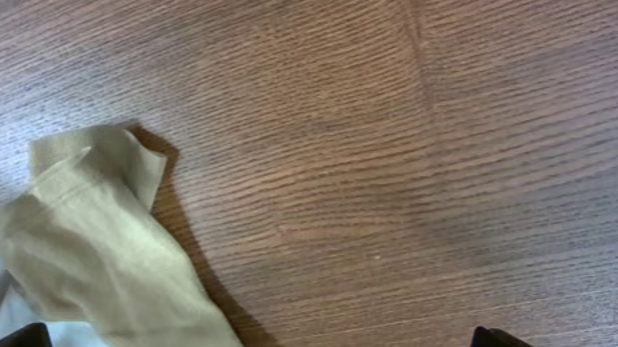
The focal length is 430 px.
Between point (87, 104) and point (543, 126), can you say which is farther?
point (87, 104)

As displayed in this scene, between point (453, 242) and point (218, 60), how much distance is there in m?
0.129

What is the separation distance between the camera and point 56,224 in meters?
0.190

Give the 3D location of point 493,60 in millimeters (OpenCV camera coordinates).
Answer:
(72, -44, 178)

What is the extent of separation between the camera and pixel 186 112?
0.196 m

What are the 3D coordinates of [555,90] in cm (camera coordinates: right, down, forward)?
(9.5, -3.2, 17.7)

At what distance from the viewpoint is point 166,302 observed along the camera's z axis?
0.191 metres

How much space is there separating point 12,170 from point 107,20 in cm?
9.3

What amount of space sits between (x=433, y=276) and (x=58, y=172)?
17.3cm

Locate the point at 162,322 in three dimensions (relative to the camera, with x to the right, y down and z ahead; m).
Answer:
(-0.067, 0.068, 0.189)

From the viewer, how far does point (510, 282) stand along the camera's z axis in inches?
7.42

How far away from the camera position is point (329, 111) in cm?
18.8

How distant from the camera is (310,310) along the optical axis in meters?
0.200

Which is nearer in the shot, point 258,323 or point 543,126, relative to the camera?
point 543,126

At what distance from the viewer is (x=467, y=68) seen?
0.180 meters

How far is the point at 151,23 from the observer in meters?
0.192

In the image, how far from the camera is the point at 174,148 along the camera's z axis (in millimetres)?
198

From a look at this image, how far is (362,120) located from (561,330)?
0.400 feet

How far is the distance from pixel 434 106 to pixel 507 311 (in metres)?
0.093
